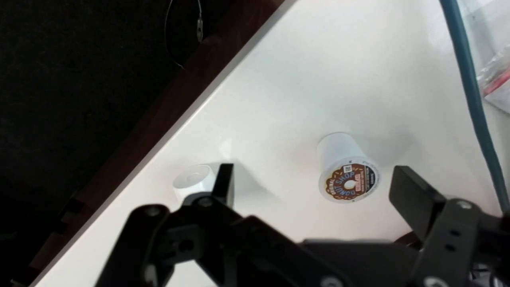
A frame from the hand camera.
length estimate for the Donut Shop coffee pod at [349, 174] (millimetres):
59
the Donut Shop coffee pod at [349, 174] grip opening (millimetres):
41
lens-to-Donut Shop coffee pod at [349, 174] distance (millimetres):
227
